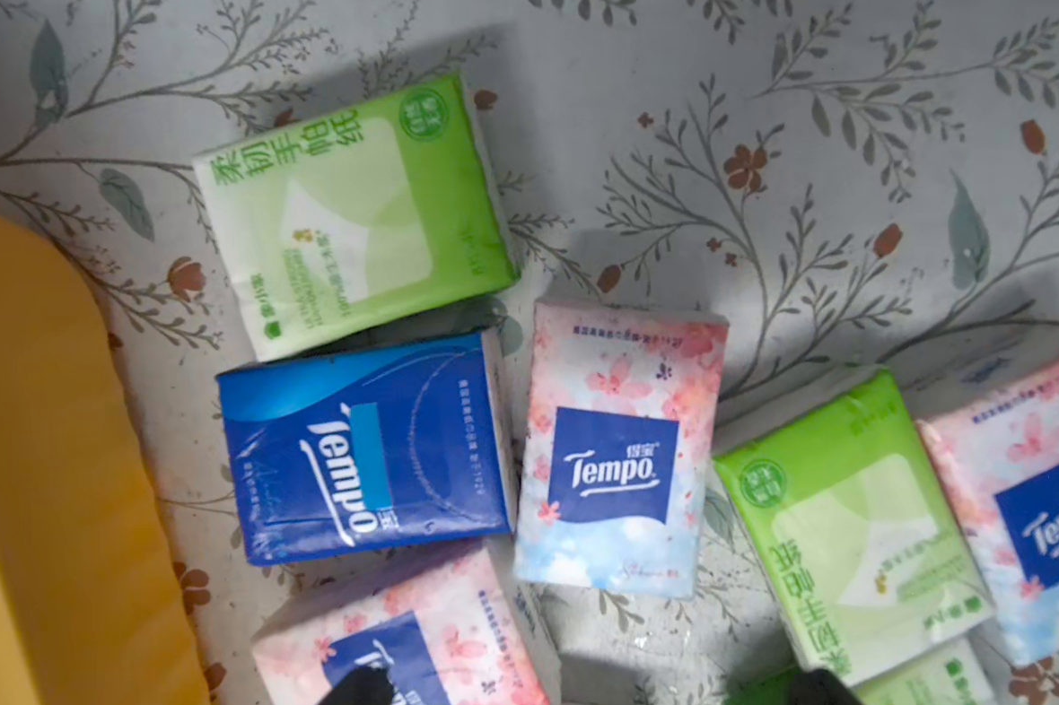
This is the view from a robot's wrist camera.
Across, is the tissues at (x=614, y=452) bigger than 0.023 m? Yes
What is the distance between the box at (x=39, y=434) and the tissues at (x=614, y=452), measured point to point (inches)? It's about 5.5 in.
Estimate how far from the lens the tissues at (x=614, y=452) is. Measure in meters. Its depth is about 0.166 m.
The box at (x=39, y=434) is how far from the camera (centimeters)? Its depth is about 14.6 cm.
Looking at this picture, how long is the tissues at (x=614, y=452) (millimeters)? Roughly 74 mm.
